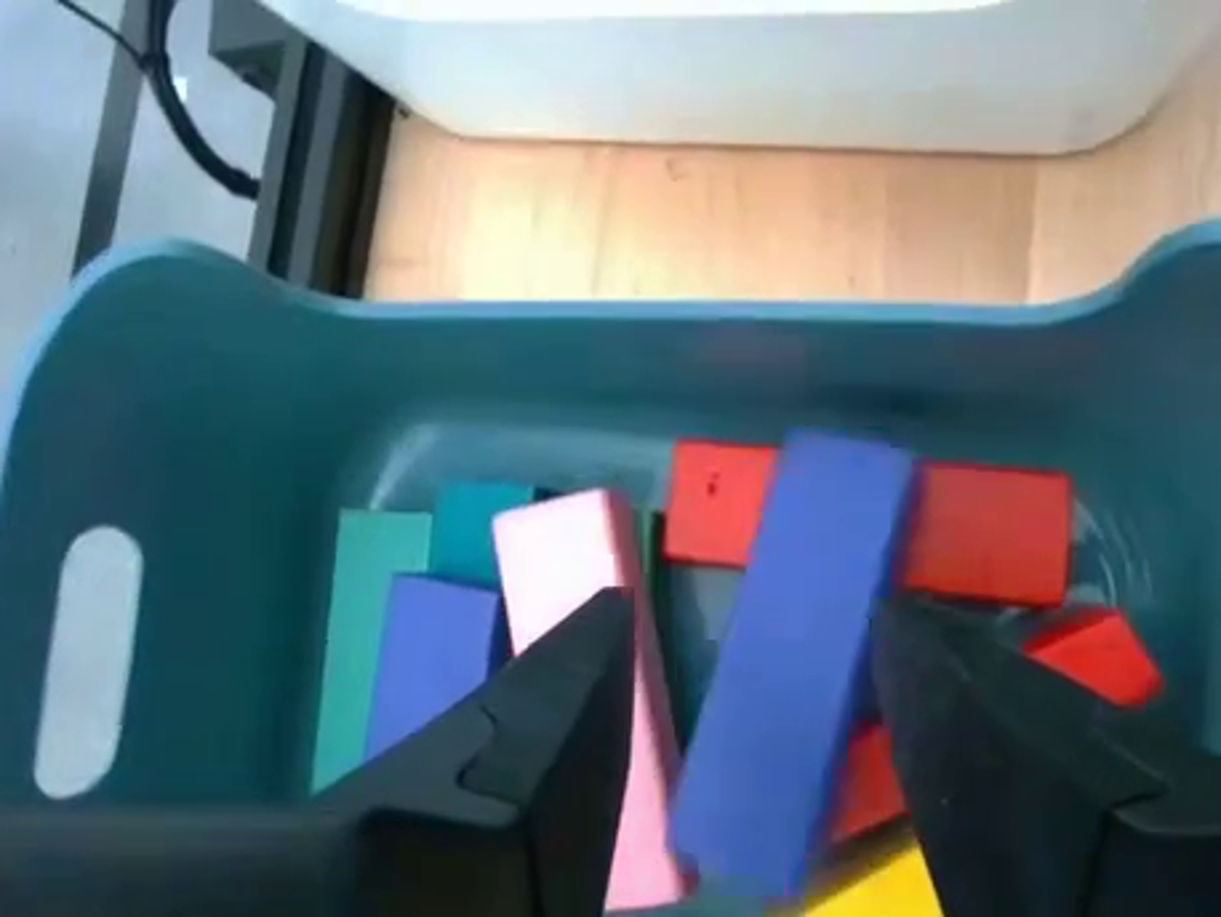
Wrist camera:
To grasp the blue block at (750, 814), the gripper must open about 0.023 meters.
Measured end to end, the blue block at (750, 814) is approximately 0.076 meters.
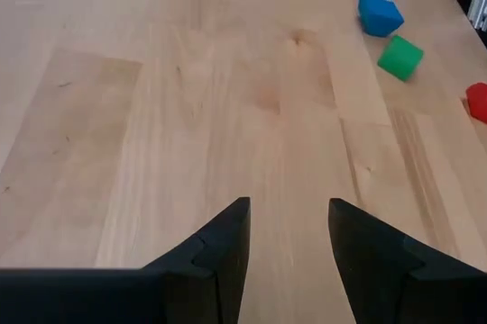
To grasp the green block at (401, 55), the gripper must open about 0.032 meters.
